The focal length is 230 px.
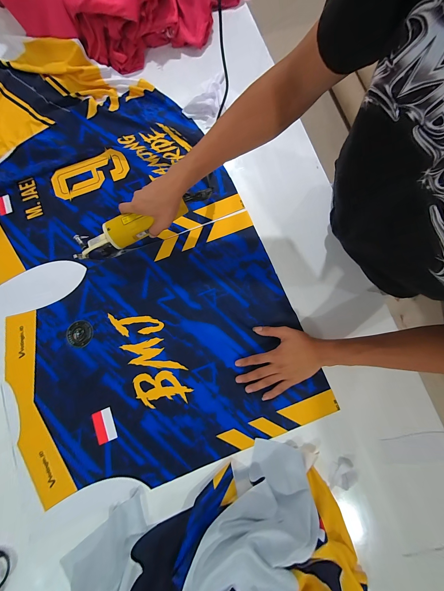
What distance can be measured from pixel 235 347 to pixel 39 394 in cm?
43.0

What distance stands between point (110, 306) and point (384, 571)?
2.351 ft

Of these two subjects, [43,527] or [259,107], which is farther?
[43,527]

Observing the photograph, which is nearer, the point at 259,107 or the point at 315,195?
the point at 259,107

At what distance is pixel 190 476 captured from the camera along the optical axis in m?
0.47

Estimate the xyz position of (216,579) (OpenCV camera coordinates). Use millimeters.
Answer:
(-9, 457, 403)

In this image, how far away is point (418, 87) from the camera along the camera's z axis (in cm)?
19.4

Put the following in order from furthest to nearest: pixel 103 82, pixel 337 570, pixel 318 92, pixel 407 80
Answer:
pixel 103 82
pixel 337 570
pixel 318 92
pixel 407 80

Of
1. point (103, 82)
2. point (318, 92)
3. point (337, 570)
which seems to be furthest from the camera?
point (103, 82)

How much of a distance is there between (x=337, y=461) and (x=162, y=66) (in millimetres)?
1055

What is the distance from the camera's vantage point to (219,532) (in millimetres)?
423

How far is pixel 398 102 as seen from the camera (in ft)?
0.70

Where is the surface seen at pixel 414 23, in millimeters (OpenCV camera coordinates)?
(155, -220, 167)

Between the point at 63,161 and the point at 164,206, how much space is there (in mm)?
366

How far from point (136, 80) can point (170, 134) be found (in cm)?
19.6

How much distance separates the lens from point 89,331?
50.5 cm

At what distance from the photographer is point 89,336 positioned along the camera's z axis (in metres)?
0.50

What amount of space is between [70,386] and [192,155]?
1.727 ft

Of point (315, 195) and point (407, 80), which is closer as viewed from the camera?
point (407, 80)

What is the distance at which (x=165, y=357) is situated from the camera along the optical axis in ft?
1.64

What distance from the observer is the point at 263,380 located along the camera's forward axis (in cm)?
48.0

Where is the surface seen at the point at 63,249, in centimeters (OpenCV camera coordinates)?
(-38.1, -11.3, 52.6)

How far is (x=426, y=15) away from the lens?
159 mm
